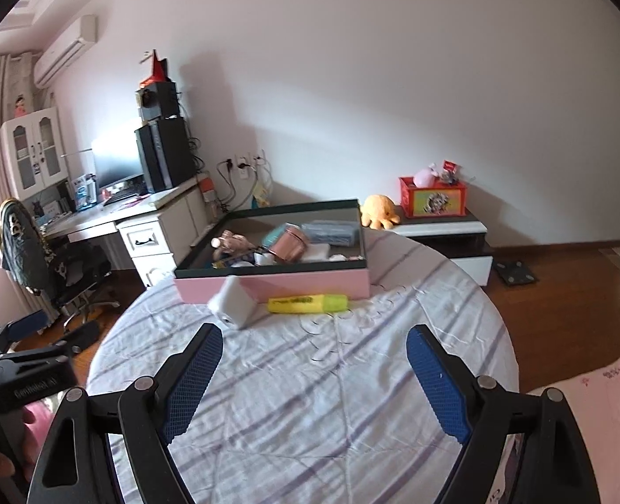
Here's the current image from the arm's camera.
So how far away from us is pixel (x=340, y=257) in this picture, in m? About 0.382 metres
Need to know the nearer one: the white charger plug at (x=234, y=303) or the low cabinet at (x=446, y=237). The white charger plug
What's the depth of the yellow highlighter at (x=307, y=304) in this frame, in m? About 0.333 metres
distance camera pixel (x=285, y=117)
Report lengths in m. About 1.326 metres
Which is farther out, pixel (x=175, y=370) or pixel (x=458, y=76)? Pixel (x=458, y=76)
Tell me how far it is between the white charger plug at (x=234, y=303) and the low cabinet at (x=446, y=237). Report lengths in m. About 1.193 metres
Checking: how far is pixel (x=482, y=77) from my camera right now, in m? About 1.053 metres
